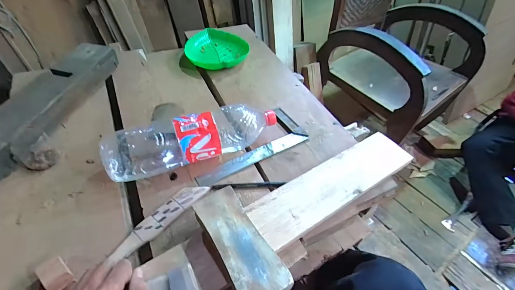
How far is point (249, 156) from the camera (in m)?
0.546
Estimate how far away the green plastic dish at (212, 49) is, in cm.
78.2
